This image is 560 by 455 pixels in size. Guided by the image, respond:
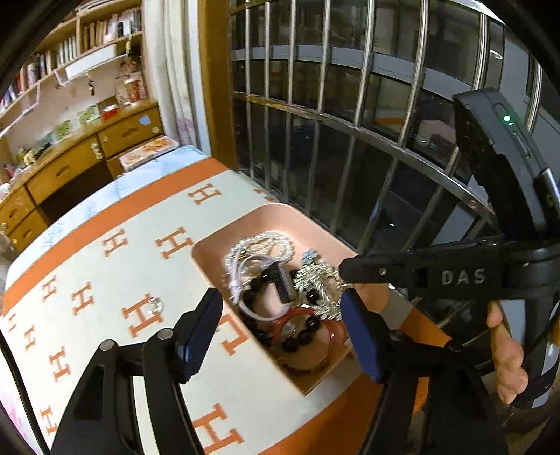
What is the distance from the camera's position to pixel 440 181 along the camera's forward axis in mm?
325

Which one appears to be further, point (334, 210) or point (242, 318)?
point (334, 210)

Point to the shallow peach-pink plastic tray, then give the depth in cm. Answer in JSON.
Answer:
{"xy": [269, 213], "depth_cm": 26.4}

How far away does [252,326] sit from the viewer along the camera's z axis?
7.46 inches

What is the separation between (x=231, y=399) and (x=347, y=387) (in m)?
0.108

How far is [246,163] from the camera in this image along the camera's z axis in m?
0.944

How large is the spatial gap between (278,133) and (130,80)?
927 mm

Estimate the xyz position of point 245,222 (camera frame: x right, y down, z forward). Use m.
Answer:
(-0.039, -0.017, 0.248)

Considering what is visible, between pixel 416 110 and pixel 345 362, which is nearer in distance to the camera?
pixel 345 362

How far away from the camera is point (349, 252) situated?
8.19 inches

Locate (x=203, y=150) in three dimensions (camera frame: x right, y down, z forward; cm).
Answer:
(-40.9, -47.1, 105.5)

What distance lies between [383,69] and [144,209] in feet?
1.774

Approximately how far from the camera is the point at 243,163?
96.7 cm

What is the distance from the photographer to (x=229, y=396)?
154mm

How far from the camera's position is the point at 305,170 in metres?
0.663

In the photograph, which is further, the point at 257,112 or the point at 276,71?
the point at 257,112

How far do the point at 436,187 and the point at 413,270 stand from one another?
1.274 feet

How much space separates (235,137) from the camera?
0.895 metres
